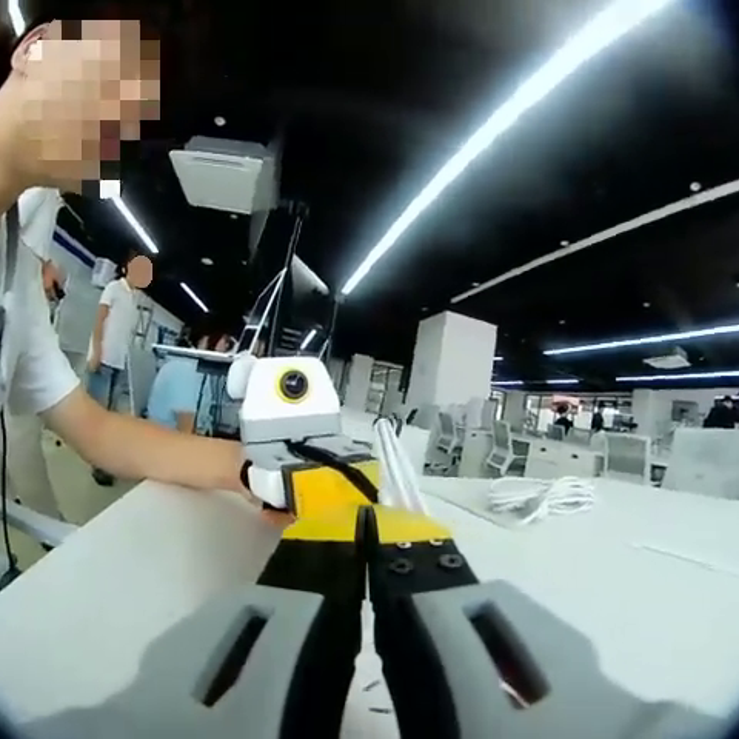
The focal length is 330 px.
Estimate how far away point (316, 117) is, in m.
1.940
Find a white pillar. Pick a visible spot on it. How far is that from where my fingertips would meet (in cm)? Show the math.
Where the fingertips would meet: at (395, 498), depth ≈ 12.8 cm
White pillar: at (456, 345), depth ≈ 500.7 cm
Forward = object depth - fingertip depth = 500.7 - 12.8 = 487.9 cm
Right of the fingertips ≈ 138.3 cm
Down from the fingertips ≈ -37.5 cm
Distance = √(forward² + right² + down²) = √(487.9² + 138.3² + (-37.5)²) = 508.5 cm
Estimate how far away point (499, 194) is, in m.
2.482
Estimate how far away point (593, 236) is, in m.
2.399
